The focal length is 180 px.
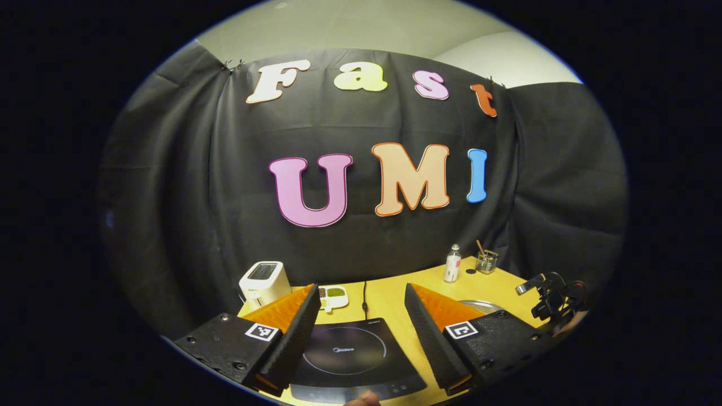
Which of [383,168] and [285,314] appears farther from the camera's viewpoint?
[383,168]

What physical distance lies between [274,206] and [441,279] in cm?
74.5

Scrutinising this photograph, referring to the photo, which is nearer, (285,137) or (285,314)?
(285,314)

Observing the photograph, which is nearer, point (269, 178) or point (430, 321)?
point (430, 321)

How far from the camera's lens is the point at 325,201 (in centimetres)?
62.5

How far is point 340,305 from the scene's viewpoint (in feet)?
1.712

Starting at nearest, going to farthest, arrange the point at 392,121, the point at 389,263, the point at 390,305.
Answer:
the point at 390,305
the point at 392,121
the point at 389,263

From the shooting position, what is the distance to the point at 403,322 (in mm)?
425

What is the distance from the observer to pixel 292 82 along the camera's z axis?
0.533m

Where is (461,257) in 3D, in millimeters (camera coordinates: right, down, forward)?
(520, 305, 798)

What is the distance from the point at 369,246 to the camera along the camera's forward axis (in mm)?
683

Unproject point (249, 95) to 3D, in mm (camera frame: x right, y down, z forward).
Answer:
(-479, -535, 515)

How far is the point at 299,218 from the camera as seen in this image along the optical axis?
2.018ft

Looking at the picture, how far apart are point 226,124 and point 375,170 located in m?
0.666

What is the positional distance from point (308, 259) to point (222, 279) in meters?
0.432

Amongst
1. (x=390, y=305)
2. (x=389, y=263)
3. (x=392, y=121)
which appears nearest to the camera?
(x=390, y=305)

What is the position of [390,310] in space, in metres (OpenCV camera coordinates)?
(0.095, 0.392, 0.496)

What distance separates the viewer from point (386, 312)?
0.485 meters

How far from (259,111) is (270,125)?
0.328ft

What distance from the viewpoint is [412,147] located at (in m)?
0.643

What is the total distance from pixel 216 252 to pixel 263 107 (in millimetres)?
692

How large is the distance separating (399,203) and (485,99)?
36.10 inches

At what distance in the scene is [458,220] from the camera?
748mm
